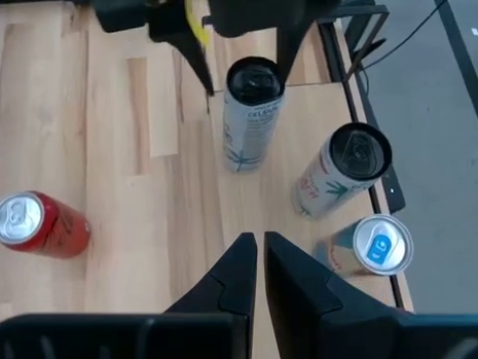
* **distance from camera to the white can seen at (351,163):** 28.6 cm
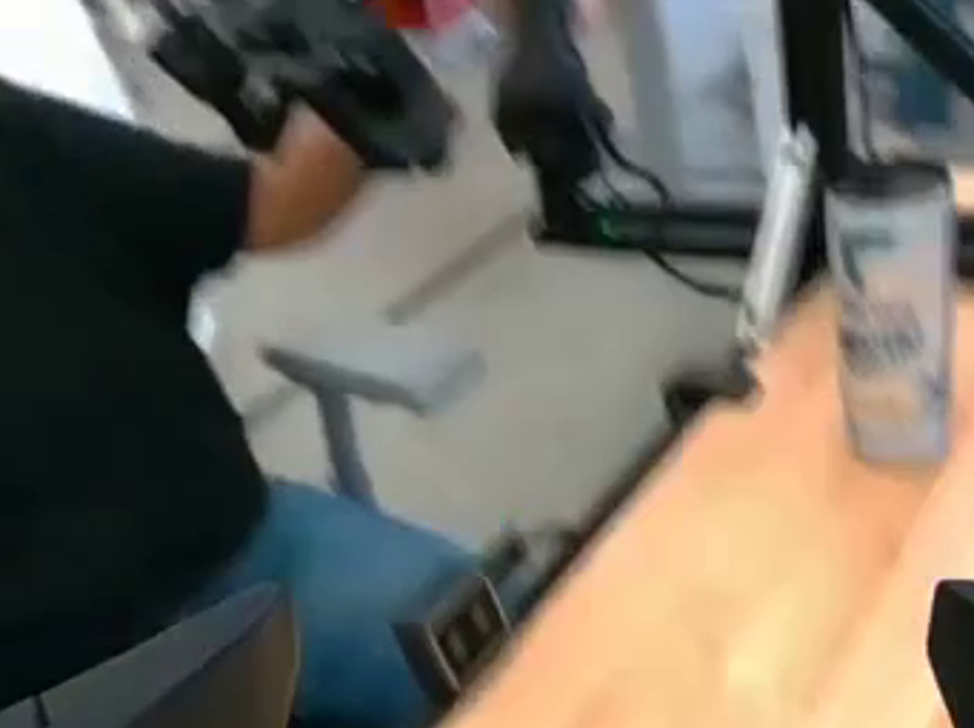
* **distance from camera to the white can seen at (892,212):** 42.3 cm
